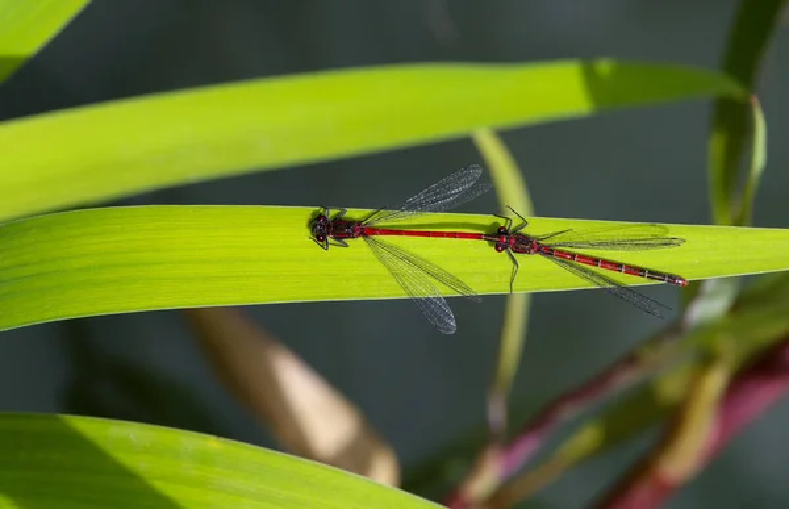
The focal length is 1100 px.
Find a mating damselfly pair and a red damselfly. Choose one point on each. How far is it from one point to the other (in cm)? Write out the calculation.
Mating damselfly pair: at (500, 238), depth ≈ 17.9 cm
Red damselfly: at (593, 242), depth ≈ 18.7 cm
Gap across the image ≈ 1.7 cm
Depth gap = 18.7 − 17.9 = 0.8 cm
Total distance = √(gap across the image² + depth gap²) = √(1.7² + 0.8²) = 1.9 cm
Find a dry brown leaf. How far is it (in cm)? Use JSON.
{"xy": [291, 397], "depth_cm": 23.5}
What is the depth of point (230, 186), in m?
0.294
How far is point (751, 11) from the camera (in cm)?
20.0
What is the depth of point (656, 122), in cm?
30.0
